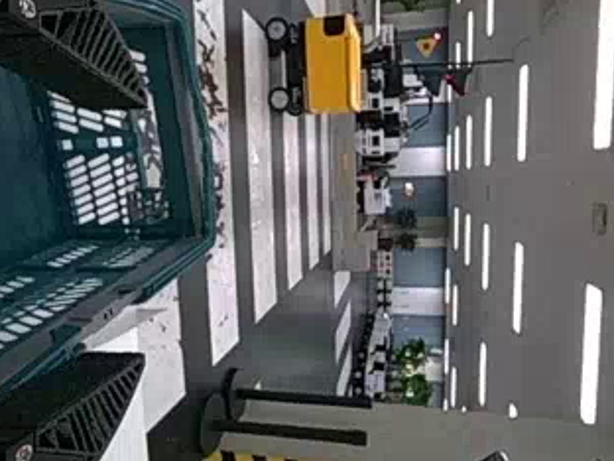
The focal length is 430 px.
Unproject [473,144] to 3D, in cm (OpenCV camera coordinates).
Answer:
(365.0, -188.5, 937.0)

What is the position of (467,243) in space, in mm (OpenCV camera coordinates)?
(3827, 305, 10199)

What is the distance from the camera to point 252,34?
309.7 cm

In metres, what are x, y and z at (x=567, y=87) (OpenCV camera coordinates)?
(2.619, -1.437, 4.265)

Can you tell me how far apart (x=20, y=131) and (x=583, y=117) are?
180.14 inches

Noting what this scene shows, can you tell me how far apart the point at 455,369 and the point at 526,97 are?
7622 mm

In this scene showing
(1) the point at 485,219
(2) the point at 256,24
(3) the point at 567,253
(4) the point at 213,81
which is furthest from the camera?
(1) the point at 485,219

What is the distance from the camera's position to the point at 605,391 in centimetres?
341.0

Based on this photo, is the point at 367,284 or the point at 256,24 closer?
the point at 256,24

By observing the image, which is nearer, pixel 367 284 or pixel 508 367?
pixel 508 367

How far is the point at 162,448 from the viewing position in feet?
6.416

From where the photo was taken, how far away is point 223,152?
261.3 cm

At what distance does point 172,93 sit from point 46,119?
12.4cm

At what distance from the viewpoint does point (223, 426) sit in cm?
234.6

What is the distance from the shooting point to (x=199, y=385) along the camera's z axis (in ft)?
7.594

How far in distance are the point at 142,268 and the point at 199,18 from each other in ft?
7.676

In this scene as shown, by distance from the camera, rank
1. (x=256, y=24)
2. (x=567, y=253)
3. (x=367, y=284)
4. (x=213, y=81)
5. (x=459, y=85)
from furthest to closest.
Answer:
(x=367, y=284) > (x=459, y=85) > (x=567, y=253) > (x=256, y=24) > (x=213, y=81)

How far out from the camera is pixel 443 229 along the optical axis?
45.377ft

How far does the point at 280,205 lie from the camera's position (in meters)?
3.803

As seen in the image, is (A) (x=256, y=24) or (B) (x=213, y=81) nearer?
(B) (x=213, y=81)

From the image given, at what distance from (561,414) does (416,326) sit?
10.077 meters

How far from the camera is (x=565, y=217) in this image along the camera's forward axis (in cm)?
430.1

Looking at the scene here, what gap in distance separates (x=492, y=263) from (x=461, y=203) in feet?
12.582
